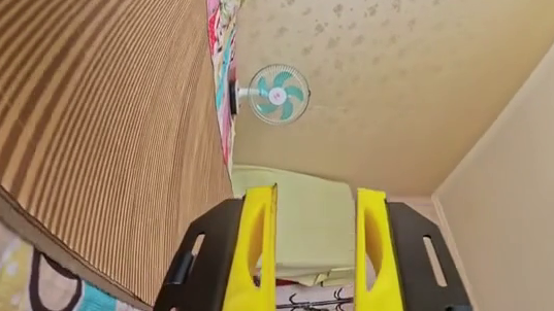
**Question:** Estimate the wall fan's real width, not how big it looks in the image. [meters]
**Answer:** around 0.38 metres

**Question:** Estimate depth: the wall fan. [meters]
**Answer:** around 1.73 metres

